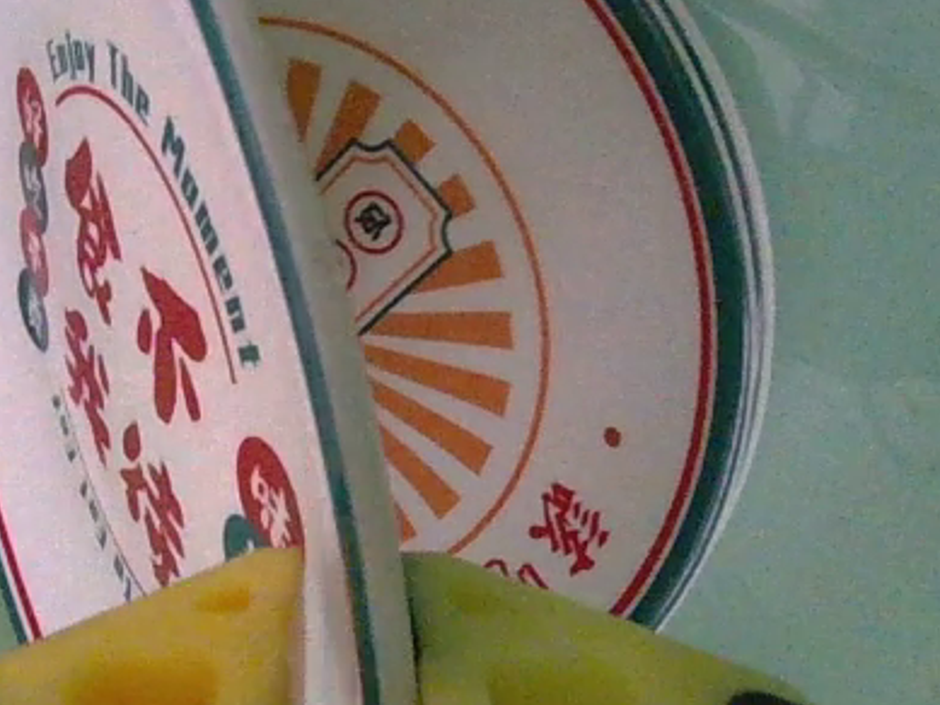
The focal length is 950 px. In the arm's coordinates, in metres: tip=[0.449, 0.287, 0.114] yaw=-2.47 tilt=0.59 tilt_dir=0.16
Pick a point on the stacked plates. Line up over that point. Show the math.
Stacked plates: pixel (540, 240)
Where the gripper would land: (556, 400)
Error right in the image ~ -0.003 m
Error up in the image ~ 0.025 m
Image right, in the arm's axes = (cos(yaw), sin(yaw)) = (cos(-2.47), sin(-2.47)) = (-0.783, -0.622)
Image up, in the arm's axes = (-sin(yaw), cos(yaw)) = (0.622, -0.783)
Move = error right * image right + error up * image up = -0.003 * (-0.783, -0.622) + 0.025 * (0.622, -0.783) = (0.018, -0.018) m
Target = tip + move = (0.449, 0.287) + (0.018, -0.018) = (0.467, 0.269) m
Distance to move = sqrt(0.018**2 + (-0.018)**2) = 0.025 m
Lined up before the move (within 0.02 m)? 0.025 >= 0.02, so no
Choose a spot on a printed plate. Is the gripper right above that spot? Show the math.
Printed plate: pixel (105, 288)
Where the gripper would land: (556, 400)
Error right in the image ~ -0.060 m
Error up in the image ~ 0.018 m
Image right, in the arm's axes = (cos(yaw), sin(yaw)) = (cos(-2.47), sin(-2.47)) = (-0.783, -0.622)
Image up, in the arm's axes = (-sin(yaw), cos(yaw)) = (0.622, -0.783)
Move = error right * image right + error up * image up = -0.060 * (-0.783, -0.622) + 0.018 * (0.622, -0.783) = (0.058, 0.023) m
Target = tip + move = (0.449, 0.287) + (0.058, 0.023) = (0.507, 0.310) m
Distance to move = sqrt(0.058**2 + 0.023**2) = 0.062 m
Lined up (within 0.02 m)? 0.062 >= 0.02, so no
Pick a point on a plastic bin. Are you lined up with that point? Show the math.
Plastic bin: pixel (926, 22)
Where the gripper would land: (556, 400)
Error right in the image ~ 0.045 m
Error up in the image ~ 0.057 m
Image right, in the arm's axes = (cos(yaw), sin(yaw)) = (cos(-2.47), sin(-2.47)) = (-0.783, -0.622)
Image up, in the arm's axes = (-sin(yaw), cos(yaw)) = (0.622, -0.783)
Move = error right * image right + error up * image up = 0.045 * (-0.783, -0.622) + 0.057 * (0.622, -0.783) = (0.000, -0.073) m
Target = tip + move = (0.449, 0.287) + (0.000, -0.073) = (0.449, 0.214) m
Distance to move = sqrt(0.000**2 + (-0.073)**2) = 0.073 m
Lined up (within 0.02 m)? 0.073 >= 0.02, so no
